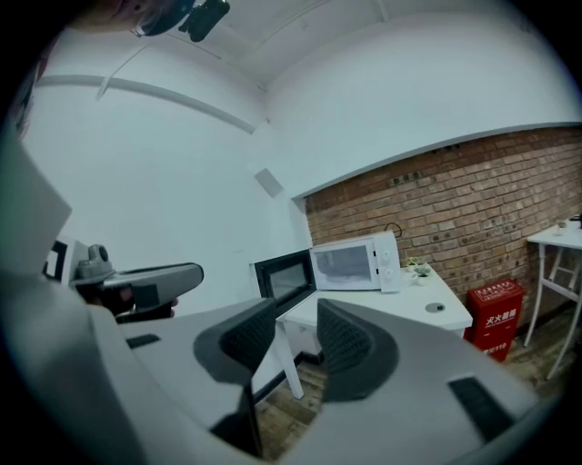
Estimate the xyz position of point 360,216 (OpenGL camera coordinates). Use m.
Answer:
(0.480, 0.097, -0.916)

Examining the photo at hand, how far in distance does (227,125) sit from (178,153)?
0.556 meters

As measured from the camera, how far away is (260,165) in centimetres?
108.3

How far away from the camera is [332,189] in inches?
41.34

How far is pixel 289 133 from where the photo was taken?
1.062 m

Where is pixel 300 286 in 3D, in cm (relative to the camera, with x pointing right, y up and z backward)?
(3.8, -28.0, -65.2)

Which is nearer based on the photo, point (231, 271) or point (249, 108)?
point (231, 271)

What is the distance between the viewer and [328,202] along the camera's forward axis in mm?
1075

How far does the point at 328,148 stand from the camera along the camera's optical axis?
86.3 cm

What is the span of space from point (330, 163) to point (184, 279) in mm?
981

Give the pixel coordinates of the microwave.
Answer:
[349, 262]

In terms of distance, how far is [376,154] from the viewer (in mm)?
690

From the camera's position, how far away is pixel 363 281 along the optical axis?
0.580m

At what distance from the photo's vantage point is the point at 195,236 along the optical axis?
0.634 m

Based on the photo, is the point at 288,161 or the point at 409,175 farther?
the point at 288,161

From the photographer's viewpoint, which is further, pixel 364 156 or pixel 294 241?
pixel 294 241

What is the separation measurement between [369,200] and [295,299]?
0.795 meters

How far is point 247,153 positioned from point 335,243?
1020mm
